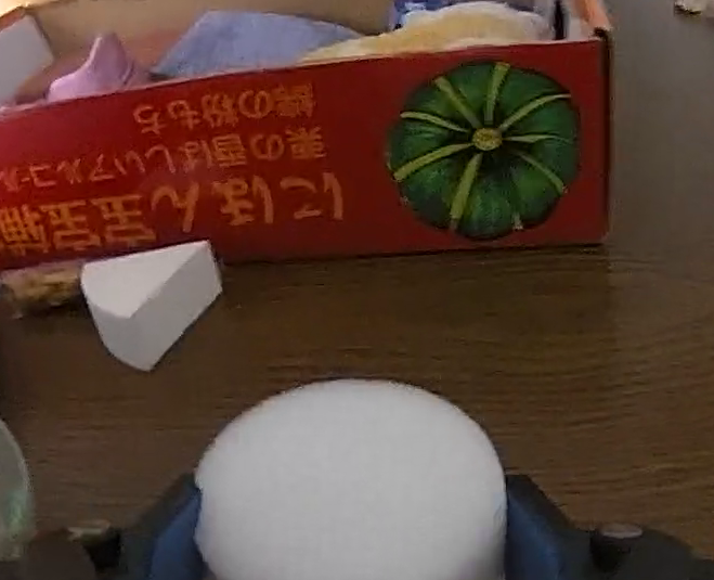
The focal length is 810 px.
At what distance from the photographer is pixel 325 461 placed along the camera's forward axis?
0.442 ft

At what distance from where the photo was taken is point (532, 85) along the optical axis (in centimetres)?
22.4

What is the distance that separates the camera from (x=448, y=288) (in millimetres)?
249

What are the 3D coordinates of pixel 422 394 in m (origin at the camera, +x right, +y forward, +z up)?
(0.012, 0.147, -0.019)

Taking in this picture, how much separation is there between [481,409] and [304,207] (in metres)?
0.095

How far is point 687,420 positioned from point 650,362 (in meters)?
0.024

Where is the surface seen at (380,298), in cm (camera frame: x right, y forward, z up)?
(0.7, 25.0, -0.3)

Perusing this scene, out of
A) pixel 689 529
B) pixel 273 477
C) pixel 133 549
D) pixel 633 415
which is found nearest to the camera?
pixel 133 549

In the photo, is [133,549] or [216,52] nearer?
[133,549]

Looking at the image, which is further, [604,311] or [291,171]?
[291,171]

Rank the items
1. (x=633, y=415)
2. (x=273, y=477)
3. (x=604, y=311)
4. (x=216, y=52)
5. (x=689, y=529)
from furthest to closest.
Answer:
(x=216, y=52), (x=604, y=311), (x=633, y=415), (x=689, y=529), (x=273, y=477)

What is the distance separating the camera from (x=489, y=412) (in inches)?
7.91

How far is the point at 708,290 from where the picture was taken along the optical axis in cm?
22.7

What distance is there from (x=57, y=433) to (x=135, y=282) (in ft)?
0.173

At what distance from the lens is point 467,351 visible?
22.3 centimetres

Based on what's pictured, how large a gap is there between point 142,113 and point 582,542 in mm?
194

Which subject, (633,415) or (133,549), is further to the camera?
(633,415)

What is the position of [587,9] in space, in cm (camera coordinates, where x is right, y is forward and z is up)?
(7.4, 24.0, 9.0)

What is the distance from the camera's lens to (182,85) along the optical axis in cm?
23.9

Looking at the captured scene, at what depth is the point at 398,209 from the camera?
256 millimetres

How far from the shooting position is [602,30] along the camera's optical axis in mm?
218

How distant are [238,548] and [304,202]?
15.2 centimetres

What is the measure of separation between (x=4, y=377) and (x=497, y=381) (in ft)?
0.518
